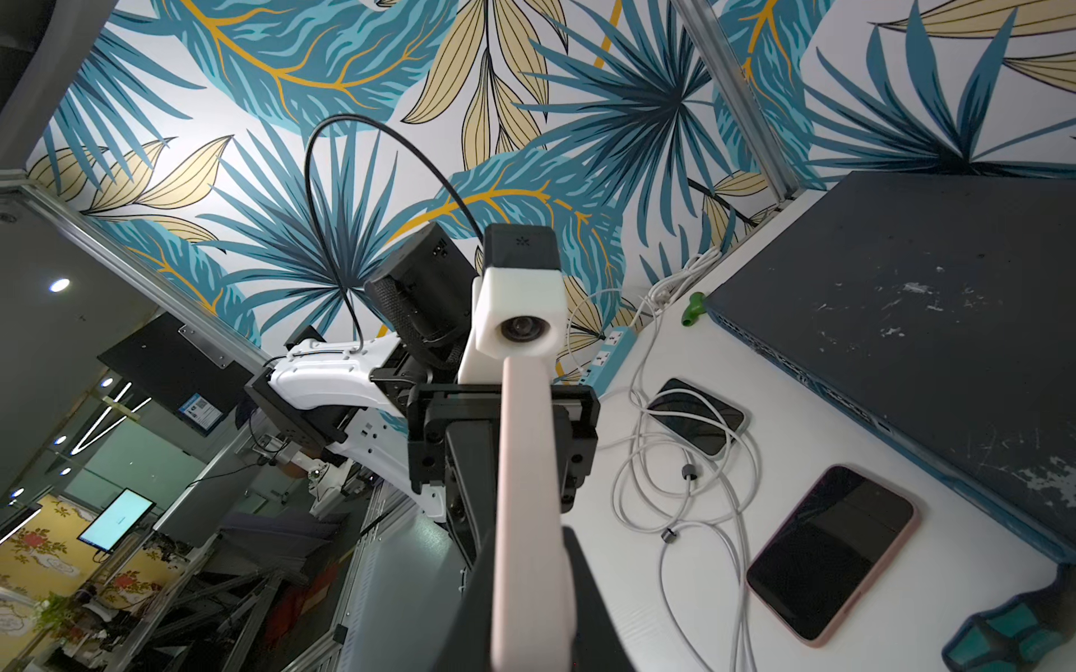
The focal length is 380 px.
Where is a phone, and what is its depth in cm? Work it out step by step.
Pixel: (846, 530)
Opposite edges: (777, 616), (882, 486)
Span in pixels = √((882 - 777)² + (616 - 486)²) = 167 px
True span ≈ 14.8 cm
Distance = focal length × true span / span in pixels = 380 × 14.8 / 167 = 33.7 cm
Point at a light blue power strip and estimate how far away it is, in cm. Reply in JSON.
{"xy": [603, 367], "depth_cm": 73.9}
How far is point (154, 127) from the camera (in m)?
0.619
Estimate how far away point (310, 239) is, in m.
0.713
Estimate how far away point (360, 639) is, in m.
0.761
